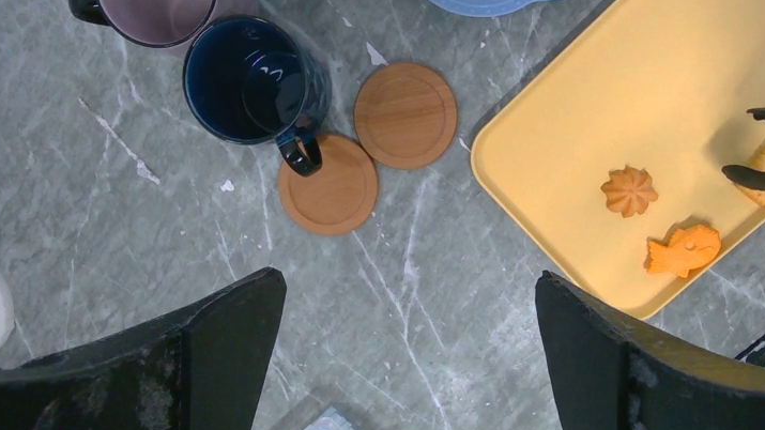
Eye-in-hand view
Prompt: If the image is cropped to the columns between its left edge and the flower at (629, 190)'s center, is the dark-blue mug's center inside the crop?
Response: Yes.

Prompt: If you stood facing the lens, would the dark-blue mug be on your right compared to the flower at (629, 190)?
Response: Yes.

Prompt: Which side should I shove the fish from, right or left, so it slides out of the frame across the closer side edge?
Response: Left.

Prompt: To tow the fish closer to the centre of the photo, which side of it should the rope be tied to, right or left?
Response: Left.

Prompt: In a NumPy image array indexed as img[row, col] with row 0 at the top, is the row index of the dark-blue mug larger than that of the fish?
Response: No.

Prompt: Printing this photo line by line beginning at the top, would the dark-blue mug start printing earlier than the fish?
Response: Yes.

